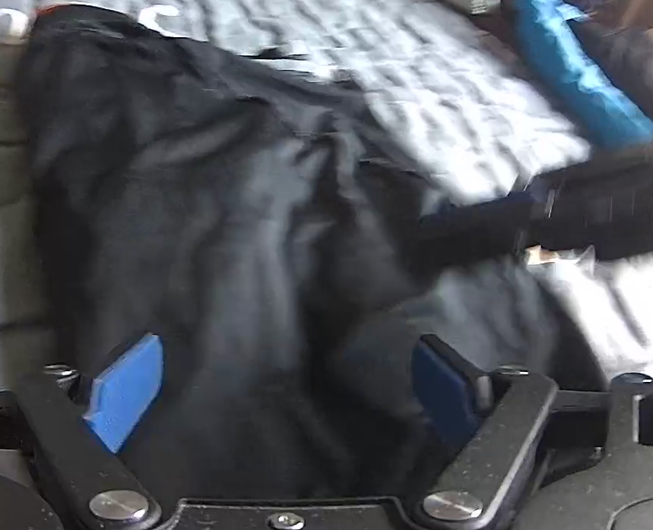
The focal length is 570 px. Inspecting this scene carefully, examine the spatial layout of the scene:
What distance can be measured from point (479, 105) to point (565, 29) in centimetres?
20.7

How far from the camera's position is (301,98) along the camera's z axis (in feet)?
1.151

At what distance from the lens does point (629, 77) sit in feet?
1.753

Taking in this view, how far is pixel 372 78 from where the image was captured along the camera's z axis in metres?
0.444

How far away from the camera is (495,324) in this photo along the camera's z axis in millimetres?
267

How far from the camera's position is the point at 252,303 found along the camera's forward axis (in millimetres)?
218

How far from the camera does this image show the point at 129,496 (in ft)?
0.210

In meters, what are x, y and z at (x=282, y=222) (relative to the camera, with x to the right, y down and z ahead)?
(-0.020, -0.019, 0.256)

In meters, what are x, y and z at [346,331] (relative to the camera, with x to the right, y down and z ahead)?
(0.008, 0.027, 0.229)

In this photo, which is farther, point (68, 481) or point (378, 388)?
point (378, 388)

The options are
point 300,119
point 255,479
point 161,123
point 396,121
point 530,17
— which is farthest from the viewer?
point 530,17

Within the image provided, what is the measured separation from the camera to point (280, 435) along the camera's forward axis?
0.192m

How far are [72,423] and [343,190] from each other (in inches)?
8.88

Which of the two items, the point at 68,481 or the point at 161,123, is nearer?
the point at 68,481

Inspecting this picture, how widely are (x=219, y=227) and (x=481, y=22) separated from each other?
52.6cm

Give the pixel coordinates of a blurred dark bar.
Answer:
[515, 222]

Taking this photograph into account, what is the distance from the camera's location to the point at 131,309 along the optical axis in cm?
19.4

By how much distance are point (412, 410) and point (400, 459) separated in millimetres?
22
